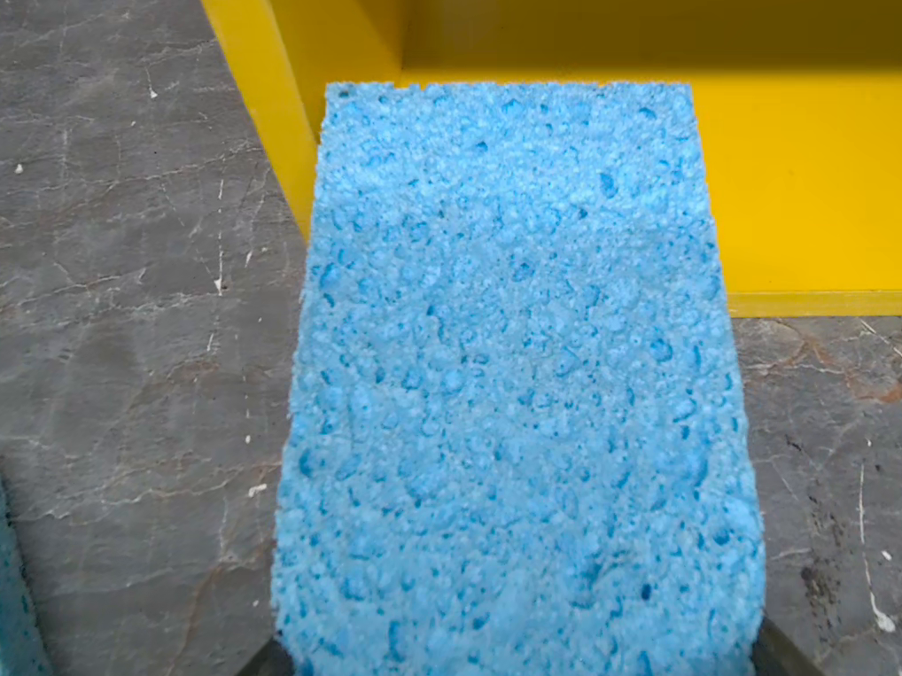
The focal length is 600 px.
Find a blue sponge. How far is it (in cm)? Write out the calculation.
Location: (517, 577)
Endpoints: (282, 479), (746, 453)
Size in the image = √((746 − 282)² + (479 − 453)²) = 465 px
True size ≈ 6.9 cm
Depth = focal length × true size / size in the image = 600 × 6.9 / 465 = 8.9 cm
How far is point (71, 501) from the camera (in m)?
0.15
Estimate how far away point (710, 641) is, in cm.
8.0
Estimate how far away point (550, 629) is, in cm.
7.9
